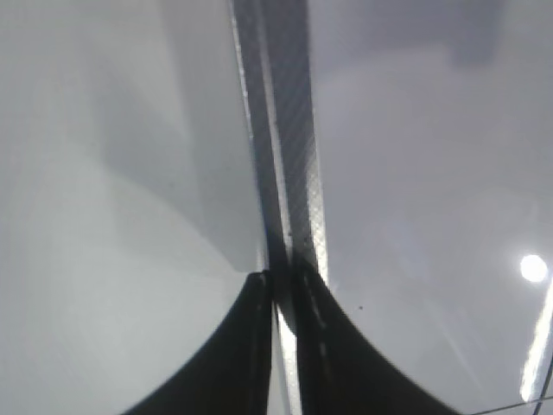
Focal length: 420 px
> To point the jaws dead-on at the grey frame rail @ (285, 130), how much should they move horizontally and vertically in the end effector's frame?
Left 0 in, up 2 in
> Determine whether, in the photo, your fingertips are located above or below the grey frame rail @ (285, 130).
Below
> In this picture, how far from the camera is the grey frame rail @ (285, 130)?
~5 in
